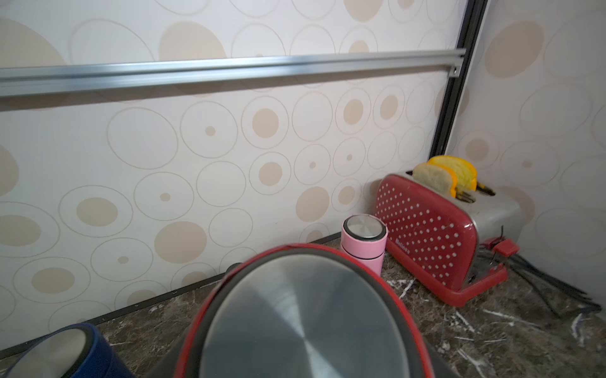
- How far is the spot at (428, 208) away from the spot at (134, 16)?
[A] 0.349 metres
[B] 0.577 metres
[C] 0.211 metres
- [B] 0.577 metres
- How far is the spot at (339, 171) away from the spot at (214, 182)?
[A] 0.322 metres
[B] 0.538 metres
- [A] 0.322 metres
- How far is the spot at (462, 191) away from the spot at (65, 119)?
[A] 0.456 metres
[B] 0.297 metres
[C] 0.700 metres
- [C] 0.700 metres
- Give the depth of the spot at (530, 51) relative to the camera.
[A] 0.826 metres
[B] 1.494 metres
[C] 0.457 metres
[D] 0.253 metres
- [C] 0.457 metres
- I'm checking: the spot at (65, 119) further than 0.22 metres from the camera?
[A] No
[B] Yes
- [B] Yes
